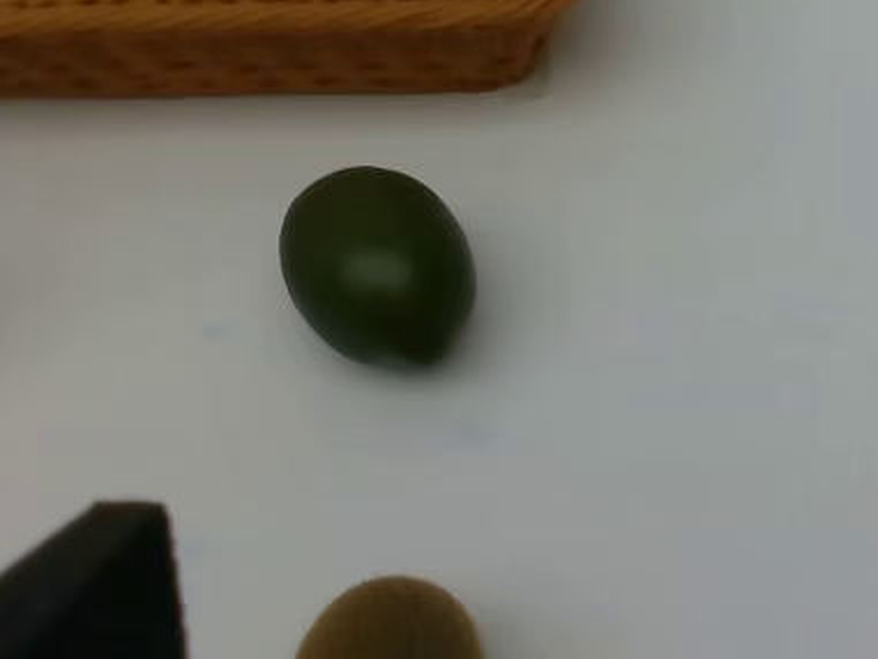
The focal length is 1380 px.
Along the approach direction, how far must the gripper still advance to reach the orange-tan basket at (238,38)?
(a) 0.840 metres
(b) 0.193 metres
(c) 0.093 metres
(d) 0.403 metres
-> d
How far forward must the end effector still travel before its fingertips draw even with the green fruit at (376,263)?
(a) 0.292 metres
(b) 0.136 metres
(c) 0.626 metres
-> a
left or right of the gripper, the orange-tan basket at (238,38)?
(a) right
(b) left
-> b
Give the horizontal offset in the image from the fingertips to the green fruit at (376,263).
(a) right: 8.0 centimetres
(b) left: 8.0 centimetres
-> b
